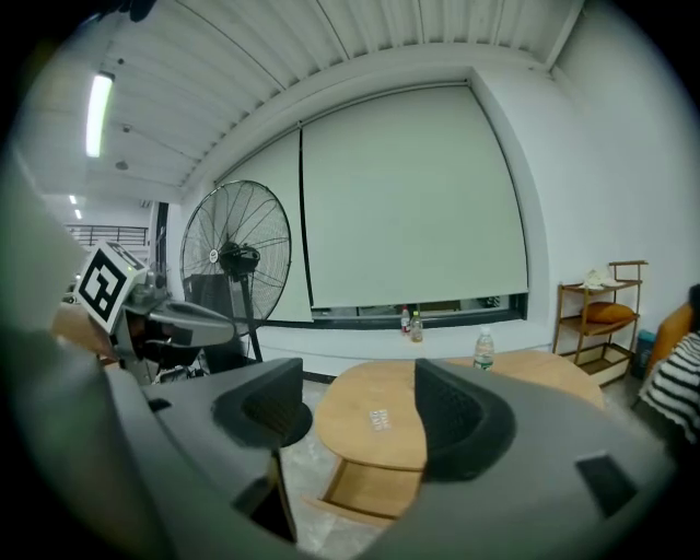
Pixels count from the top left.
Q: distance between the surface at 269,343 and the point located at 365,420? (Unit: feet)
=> 4.5
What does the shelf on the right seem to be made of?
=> Brown wood
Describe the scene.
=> A gripper's two dark-padded jaws reach toward a light wooden table in a white-walled room, with a clear bottle near the table's far side. Behind it are a window with pale roller blinds and two more bottles on the sill, with a large black fan to the left. A small shelf stands on the right, and a cube with a black-and-white marker is on the left.
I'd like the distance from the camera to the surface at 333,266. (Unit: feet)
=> 4.5
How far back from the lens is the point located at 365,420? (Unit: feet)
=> 1.4
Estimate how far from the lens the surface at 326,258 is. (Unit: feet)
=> 4.5
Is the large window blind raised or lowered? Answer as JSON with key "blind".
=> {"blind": "mostly lowered"}
